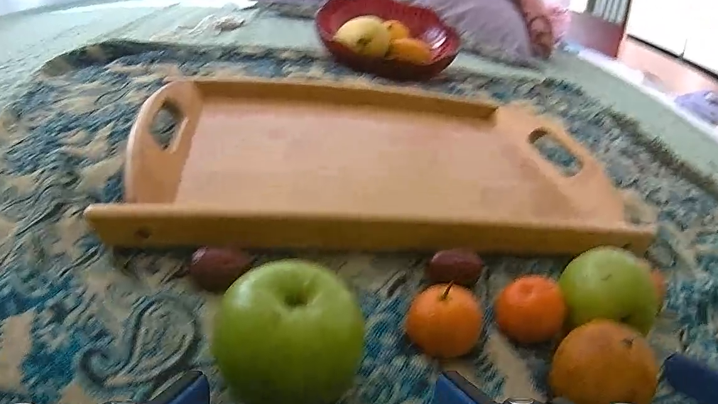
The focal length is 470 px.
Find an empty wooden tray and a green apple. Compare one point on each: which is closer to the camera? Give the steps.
Empty wooden tray: pixel (366, 170), depth ≈ 33.7 cm
Green apple: pixel (289, 335), depth ≈ 15.3 cm
Compare the depths: 15.3 < 33.7
Closer: green apple
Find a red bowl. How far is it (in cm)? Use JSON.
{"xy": [388, 33], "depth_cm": 60.1}
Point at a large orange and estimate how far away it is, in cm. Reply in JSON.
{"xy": [603, 368], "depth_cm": 16.5}
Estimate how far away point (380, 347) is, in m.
0.208
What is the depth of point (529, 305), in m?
0.213
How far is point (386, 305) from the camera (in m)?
0.230
